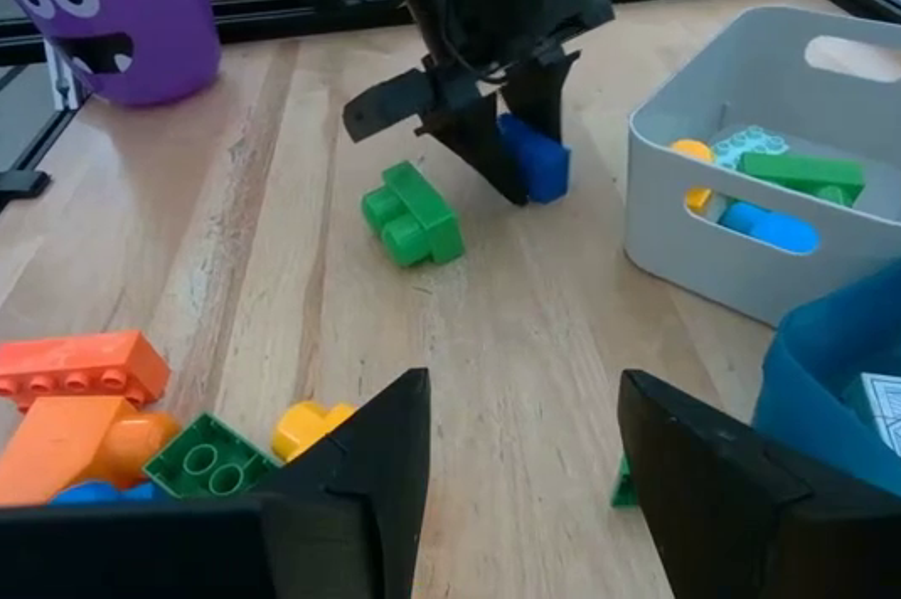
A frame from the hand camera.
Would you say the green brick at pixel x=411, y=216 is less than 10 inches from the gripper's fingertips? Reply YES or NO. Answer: YES
